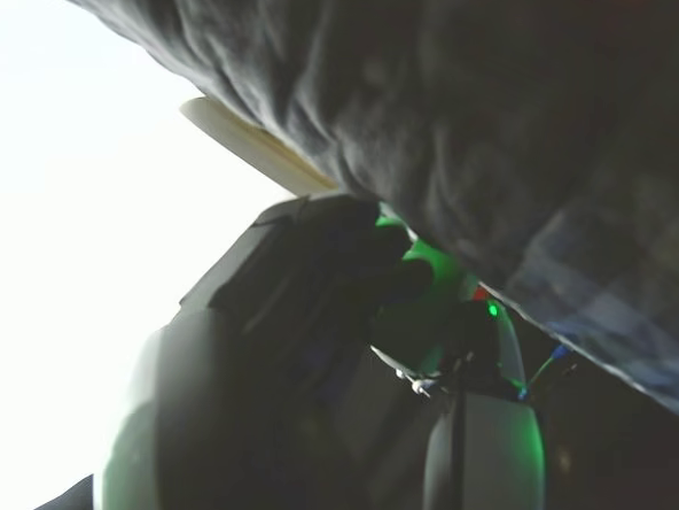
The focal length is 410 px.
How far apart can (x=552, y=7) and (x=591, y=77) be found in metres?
0.014

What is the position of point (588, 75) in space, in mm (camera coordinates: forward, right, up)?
(70, 44, 32)

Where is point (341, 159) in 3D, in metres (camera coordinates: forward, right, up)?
(0.114, 0.001, 0.026)

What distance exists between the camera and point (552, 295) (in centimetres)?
9.5

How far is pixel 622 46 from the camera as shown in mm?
67

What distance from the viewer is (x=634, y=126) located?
0.222 ft

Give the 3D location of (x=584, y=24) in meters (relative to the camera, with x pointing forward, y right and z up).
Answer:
(0.069, 0.043, 0.040)

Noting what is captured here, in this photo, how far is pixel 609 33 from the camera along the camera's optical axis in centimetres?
6.8

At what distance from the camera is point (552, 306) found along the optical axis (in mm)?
98

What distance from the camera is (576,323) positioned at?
98 millimetres

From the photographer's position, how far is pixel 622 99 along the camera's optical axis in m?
0.068

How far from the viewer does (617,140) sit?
0.227 ft

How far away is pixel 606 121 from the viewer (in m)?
0.070
